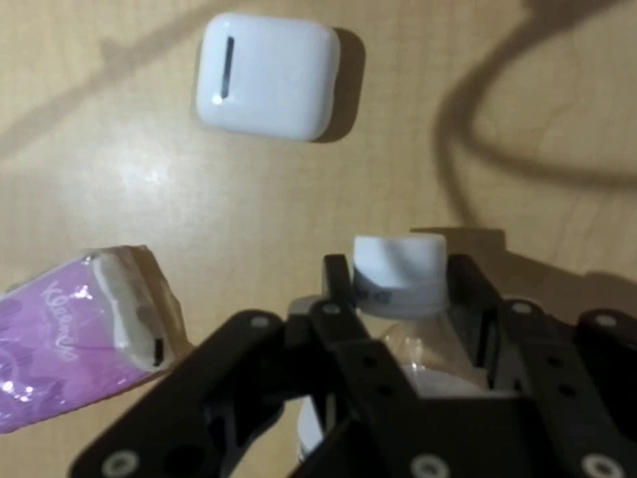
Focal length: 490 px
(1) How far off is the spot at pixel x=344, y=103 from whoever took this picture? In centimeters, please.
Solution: Somewhere near 19.4 cm.
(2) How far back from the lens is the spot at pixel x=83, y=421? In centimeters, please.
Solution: Close to 23.2 cm.
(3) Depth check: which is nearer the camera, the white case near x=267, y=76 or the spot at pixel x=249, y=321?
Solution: Should be the spot at pixel x=249, y=321.
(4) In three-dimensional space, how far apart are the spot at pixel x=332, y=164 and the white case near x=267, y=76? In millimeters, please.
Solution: Roughly 43 mm.
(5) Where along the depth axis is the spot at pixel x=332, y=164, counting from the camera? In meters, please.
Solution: Maybe 0.197 m.
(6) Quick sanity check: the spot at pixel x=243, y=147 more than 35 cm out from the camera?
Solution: nope
